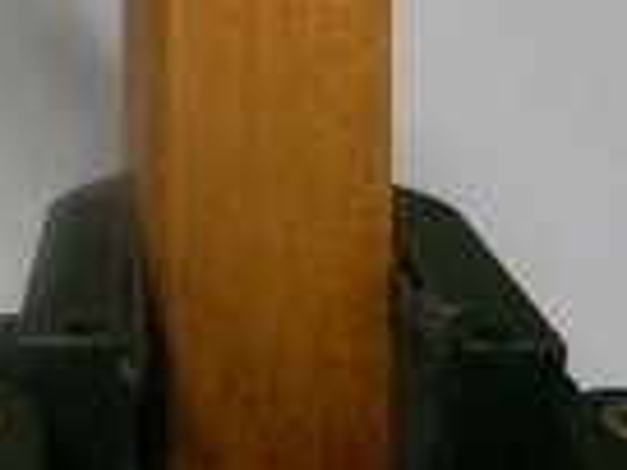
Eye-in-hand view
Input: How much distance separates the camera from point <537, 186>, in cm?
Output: 31.9 cm.
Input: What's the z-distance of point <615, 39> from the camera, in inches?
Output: 14.8 in.
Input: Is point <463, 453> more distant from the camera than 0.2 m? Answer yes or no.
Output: No.
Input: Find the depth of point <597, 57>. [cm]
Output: 36.7 cm.
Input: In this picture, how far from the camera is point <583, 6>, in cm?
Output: 38.6 cm.
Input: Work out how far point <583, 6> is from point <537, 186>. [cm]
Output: 10.0 cm.
